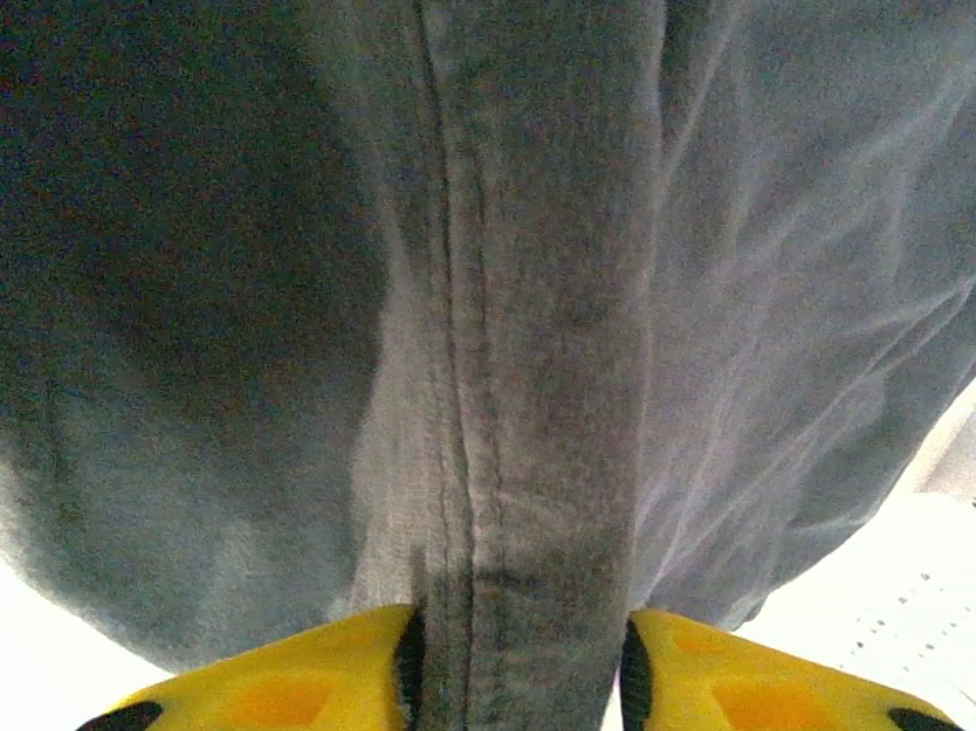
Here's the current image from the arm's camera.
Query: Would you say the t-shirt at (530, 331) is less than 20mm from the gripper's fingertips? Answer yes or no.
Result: No.
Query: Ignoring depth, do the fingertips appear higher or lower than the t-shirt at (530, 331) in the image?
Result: Lower.
